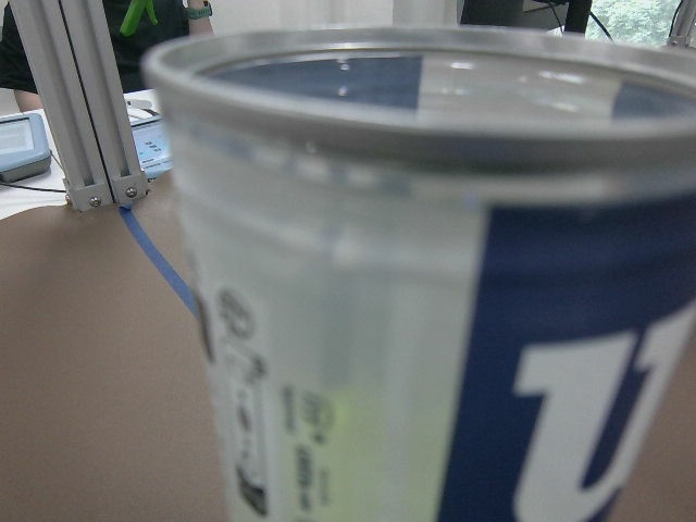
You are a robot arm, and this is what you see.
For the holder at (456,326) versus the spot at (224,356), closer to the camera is the holder at (456,326).
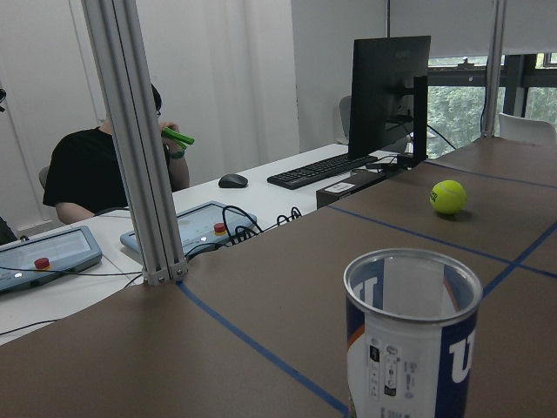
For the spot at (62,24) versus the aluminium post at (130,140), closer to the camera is the aluminium post at (130,140).
